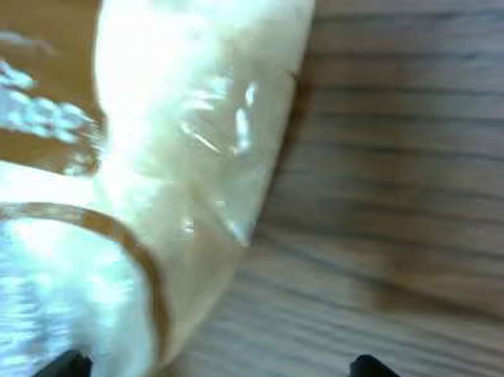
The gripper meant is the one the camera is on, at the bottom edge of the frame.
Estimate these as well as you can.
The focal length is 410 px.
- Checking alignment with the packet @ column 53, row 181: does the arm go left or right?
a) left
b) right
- a
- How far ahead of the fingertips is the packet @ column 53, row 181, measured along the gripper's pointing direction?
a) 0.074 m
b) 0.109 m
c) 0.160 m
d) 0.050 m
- d
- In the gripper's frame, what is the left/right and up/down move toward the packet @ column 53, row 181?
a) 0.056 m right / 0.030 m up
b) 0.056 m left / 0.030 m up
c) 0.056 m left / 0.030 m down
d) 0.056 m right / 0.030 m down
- b
